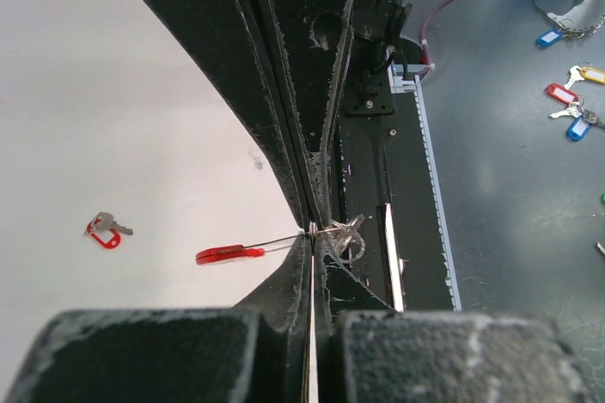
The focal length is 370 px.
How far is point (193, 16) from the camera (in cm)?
7.9
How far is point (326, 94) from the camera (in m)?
0.097
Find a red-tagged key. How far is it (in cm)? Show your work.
Pixel: (565, 95)
Opposite edges: (547, 86), (577, 102)
Span in pixels = √((577 − 547)² + (102 − 86)²) = 34 px
Real span ≈ 4.9 cm
Depth = focal length × real span / span in pixels = 370 × 4.9 / 34 = 53.3 cm
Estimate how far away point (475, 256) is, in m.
0.459
